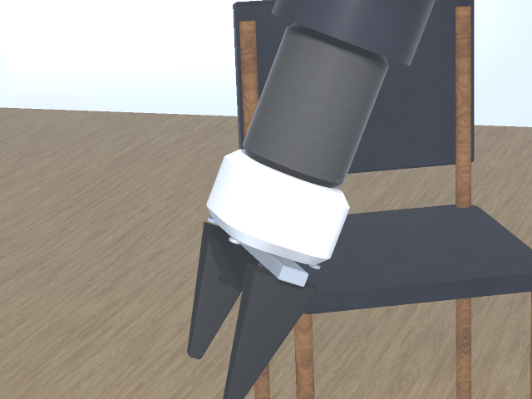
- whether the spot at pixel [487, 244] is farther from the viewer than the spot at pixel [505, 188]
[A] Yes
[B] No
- B
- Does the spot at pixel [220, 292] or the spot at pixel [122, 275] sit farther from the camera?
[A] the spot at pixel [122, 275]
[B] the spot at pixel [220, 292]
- A
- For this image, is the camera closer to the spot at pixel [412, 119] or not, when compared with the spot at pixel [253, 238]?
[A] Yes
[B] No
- B
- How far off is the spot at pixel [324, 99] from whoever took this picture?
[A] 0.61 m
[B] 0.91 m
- A
